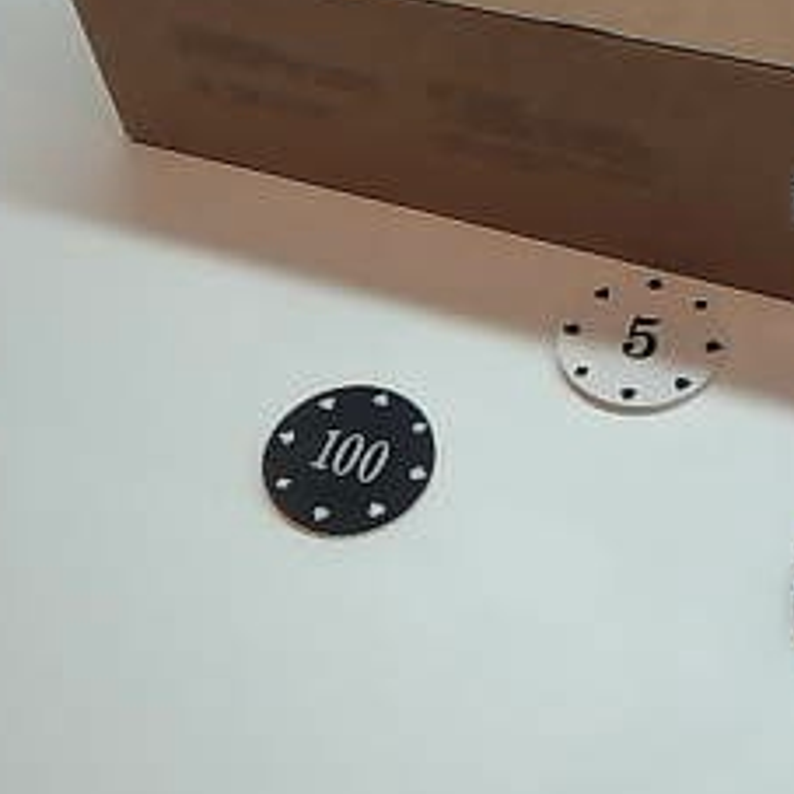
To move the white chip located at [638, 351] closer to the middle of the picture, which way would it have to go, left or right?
left
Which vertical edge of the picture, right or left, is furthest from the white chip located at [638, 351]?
left
